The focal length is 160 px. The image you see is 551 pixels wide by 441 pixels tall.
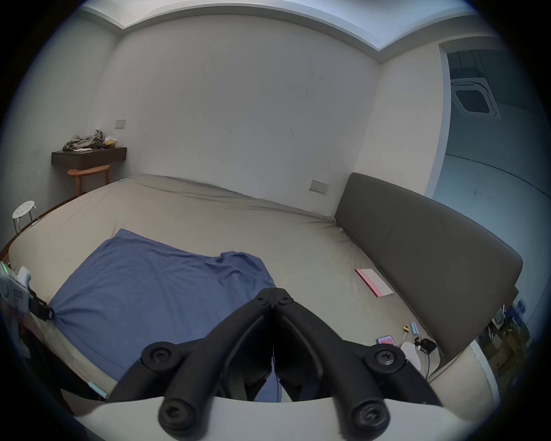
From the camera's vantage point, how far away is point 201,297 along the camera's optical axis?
1.334ft

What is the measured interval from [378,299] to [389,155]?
100.5cm

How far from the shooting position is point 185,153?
4.027ft

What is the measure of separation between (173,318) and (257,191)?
1.235 meters

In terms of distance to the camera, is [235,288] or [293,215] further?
[293,215]

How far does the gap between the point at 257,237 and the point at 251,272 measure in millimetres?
288

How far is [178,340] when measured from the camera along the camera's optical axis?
26.4cm

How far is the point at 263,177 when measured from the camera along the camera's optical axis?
138.7 centimetres

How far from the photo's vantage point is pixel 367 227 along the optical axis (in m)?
1.032

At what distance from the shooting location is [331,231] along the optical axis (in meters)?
1.215

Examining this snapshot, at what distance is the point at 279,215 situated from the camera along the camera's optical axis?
122.1 cm

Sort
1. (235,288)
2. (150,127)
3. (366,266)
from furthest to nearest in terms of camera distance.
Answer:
(150,127), (366,266), (235,288)

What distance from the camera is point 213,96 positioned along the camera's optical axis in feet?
3.462

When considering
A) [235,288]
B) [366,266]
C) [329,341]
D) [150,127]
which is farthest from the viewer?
[150,127]

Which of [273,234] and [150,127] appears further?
[150,127]

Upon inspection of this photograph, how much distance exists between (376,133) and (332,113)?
1.423ft

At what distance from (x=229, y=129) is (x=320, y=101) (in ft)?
2.725

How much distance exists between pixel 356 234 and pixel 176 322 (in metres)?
1.207

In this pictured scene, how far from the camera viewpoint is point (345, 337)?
398mm

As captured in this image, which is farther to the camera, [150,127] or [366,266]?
[150,127]

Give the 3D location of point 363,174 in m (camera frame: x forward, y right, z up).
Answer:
(1.267, 0.774, 0.411)

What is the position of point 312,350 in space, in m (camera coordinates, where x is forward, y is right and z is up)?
(0.052, 0.015, -0.053)

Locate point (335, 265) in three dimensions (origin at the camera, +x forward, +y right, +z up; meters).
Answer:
(0.784, 0.307, -0.230)
